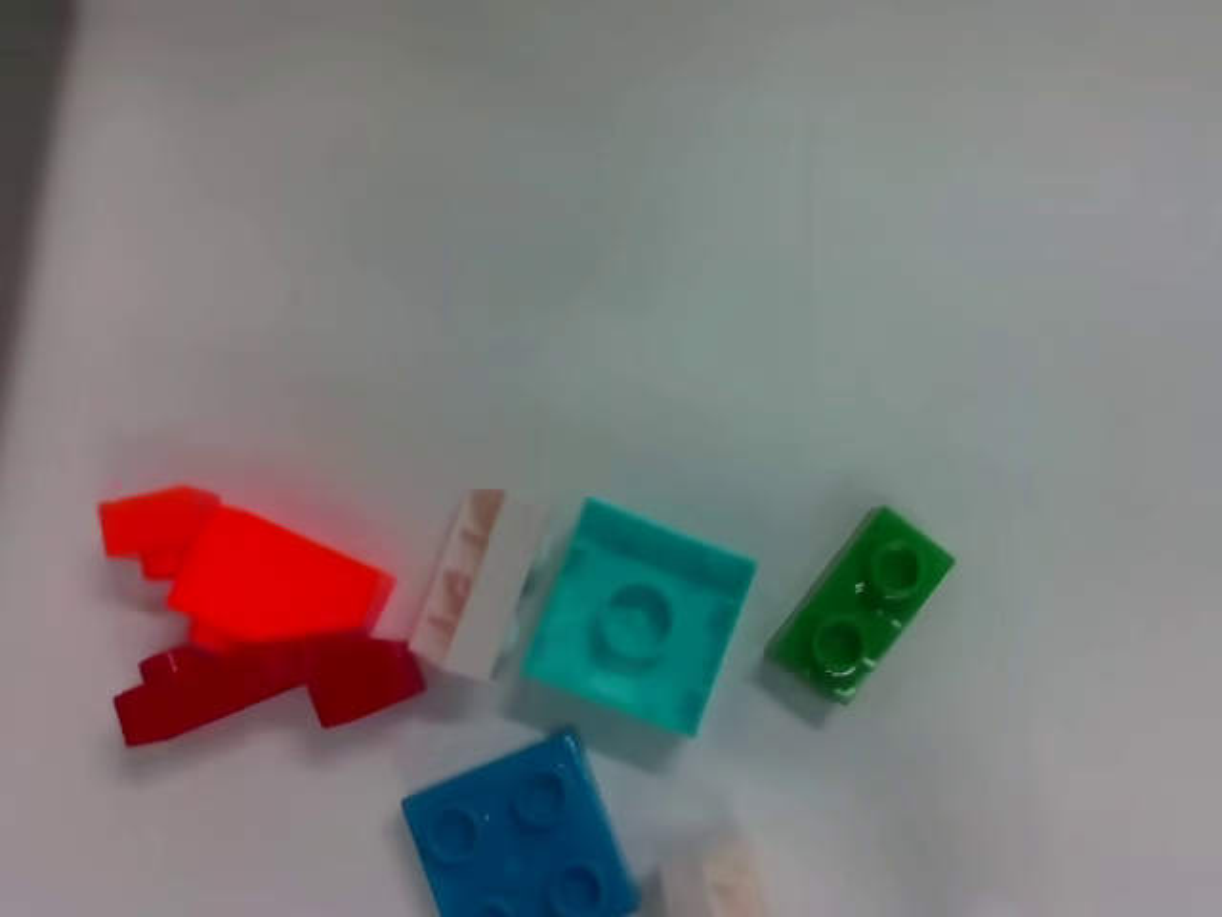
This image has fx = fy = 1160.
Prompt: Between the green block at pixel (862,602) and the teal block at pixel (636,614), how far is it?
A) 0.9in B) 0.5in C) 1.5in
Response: C

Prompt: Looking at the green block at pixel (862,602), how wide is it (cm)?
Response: 1.6cm

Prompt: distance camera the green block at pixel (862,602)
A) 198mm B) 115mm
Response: A

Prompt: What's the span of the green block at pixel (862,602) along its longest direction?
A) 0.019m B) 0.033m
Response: B

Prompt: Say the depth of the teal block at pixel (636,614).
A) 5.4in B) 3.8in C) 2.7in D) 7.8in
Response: D

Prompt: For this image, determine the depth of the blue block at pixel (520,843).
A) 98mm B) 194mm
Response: B

